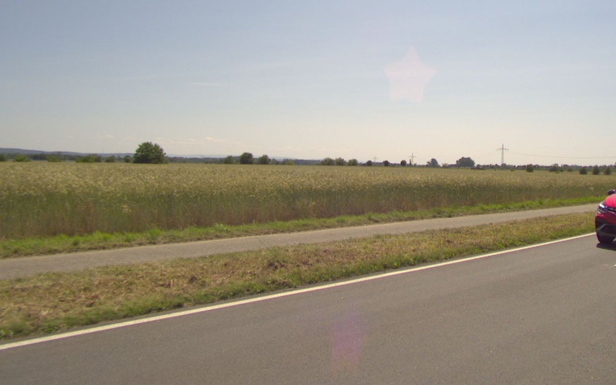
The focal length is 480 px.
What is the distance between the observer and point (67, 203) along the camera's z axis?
1232 cm

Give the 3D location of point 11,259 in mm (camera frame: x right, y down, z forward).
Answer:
(-5528, 1202, 9492)

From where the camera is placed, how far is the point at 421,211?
1744cm

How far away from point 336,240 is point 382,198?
8.09 m

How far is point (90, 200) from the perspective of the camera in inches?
494

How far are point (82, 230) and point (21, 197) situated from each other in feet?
5.19

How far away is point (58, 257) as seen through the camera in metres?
9.73

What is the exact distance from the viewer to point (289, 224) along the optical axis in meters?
13.8

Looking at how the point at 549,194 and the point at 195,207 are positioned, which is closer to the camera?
the point at 195,207

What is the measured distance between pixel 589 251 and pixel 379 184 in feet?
32.5

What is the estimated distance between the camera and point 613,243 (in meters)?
10.3

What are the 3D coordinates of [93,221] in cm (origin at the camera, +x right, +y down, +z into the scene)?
(-531, 68, 1245)

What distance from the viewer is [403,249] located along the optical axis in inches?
356

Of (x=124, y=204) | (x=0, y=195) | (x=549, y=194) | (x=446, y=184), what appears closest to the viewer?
(x=0, y=195)

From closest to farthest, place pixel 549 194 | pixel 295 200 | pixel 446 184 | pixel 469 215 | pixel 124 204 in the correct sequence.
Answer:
pixel 124 204 < pixel 295 200 < pixel 469 215 < pixel 446 184 < pixel 549 194

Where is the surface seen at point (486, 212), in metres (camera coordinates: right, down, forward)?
(7.36, 0.79, 19.30)

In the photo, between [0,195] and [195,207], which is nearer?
[0,195]

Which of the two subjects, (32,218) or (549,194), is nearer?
(32,218)

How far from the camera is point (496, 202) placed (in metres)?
21.7

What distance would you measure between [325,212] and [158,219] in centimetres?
579

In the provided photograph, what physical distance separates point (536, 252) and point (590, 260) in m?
1.04

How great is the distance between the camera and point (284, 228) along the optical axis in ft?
44.4

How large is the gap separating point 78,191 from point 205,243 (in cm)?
376
